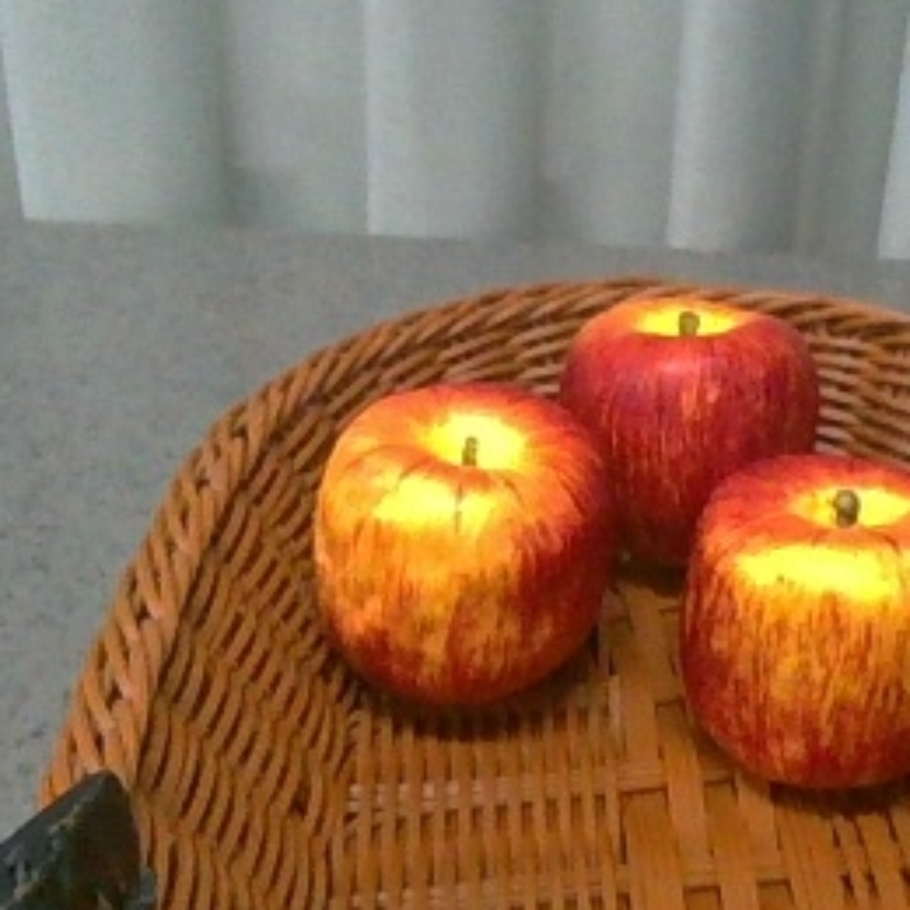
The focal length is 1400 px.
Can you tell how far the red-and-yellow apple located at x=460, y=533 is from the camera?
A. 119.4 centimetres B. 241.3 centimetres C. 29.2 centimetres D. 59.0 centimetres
C
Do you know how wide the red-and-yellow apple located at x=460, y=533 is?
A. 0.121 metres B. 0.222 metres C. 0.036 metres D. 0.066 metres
D
